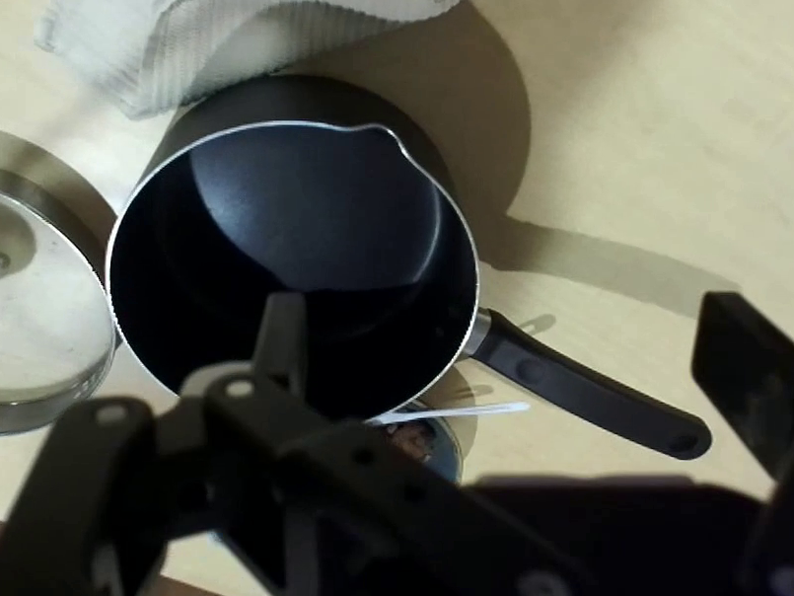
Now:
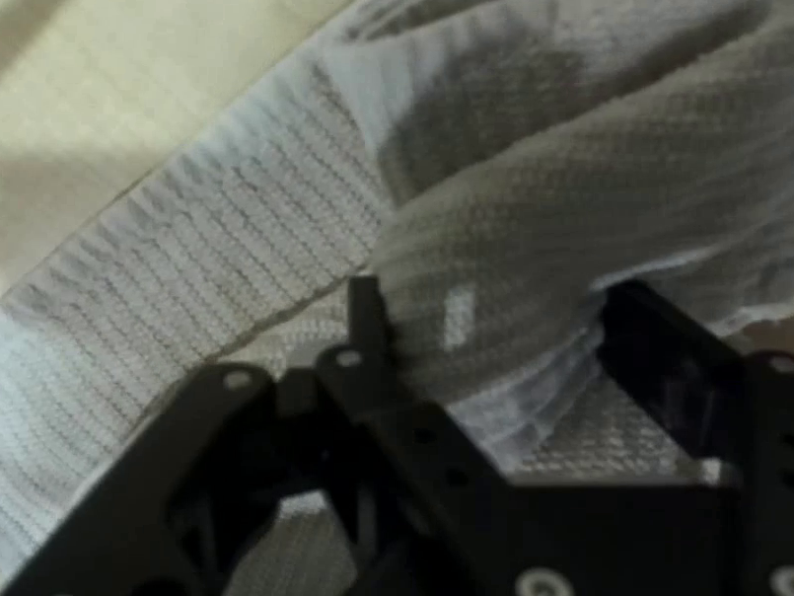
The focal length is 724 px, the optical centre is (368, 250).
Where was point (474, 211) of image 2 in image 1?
out of view
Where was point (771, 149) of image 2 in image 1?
out of view
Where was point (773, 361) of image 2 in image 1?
on the gripper
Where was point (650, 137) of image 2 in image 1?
out of view
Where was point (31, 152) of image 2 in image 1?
out of view
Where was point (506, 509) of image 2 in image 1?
on the gripper
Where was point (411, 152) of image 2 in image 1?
out of view
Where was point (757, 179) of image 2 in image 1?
out of view
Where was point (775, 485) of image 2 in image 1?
on the gripper
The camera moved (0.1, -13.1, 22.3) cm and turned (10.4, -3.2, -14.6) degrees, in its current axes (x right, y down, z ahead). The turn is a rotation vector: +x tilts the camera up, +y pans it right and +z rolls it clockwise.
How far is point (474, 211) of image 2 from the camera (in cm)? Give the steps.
Same point in image 1: out of view, so can't triangulate
Depth ≈ 14.0 cm
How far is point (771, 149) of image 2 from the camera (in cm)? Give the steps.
Same point in image 1: out of view, so can't triangulate
Depth ≈ 14.2 cm
